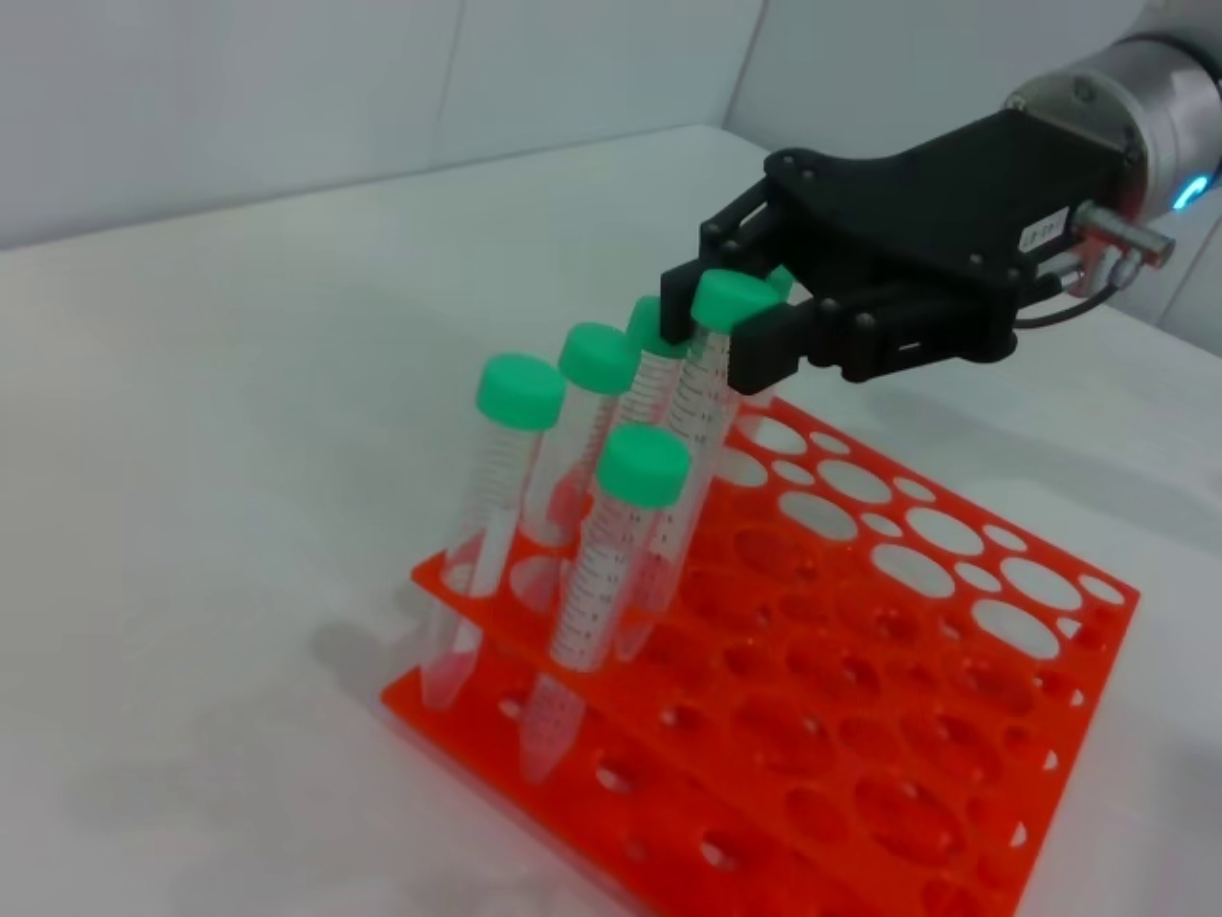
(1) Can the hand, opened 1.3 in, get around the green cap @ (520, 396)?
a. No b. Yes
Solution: b
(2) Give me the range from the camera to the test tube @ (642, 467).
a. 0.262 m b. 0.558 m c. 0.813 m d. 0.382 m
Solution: a
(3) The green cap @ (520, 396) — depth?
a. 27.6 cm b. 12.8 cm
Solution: a
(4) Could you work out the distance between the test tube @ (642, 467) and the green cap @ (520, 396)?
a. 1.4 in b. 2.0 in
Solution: a
